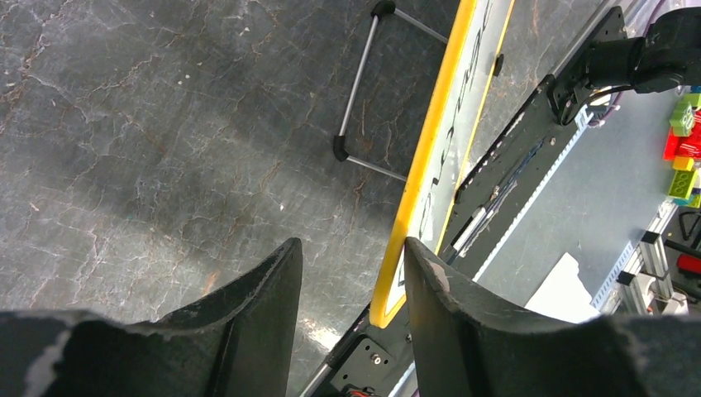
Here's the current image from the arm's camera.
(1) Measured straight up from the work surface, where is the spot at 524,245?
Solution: 0 mm
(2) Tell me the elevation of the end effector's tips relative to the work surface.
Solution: 188 mm
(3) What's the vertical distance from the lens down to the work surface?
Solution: 310 mm
